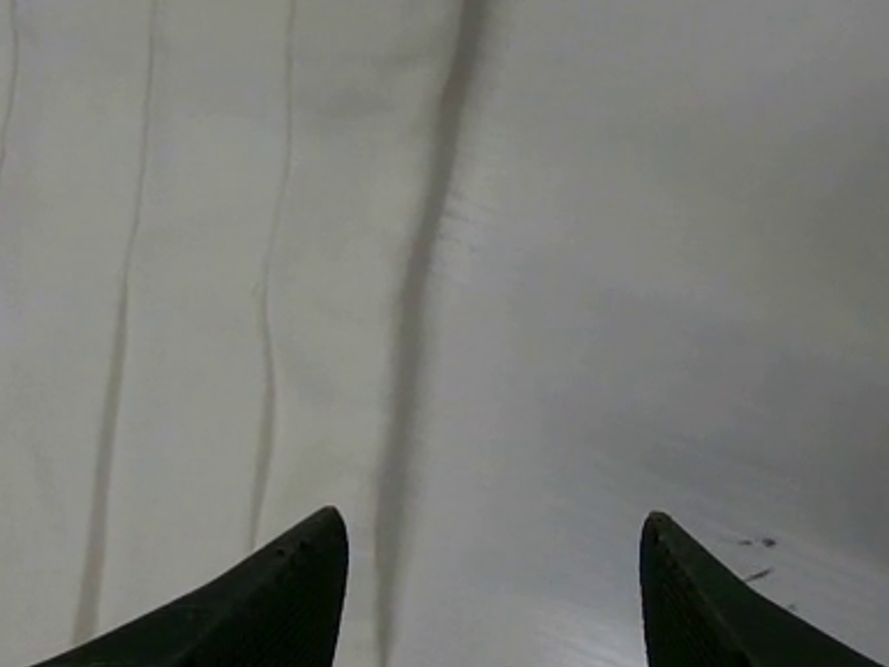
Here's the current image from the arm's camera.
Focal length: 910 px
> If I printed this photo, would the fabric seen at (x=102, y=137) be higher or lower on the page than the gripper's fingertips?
higher
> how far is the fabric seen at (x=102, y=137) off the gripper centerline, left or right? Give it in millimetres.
left: 107 mm
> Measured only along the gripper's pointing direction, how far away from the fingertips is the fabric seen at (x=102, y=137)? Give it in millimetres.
126 mm
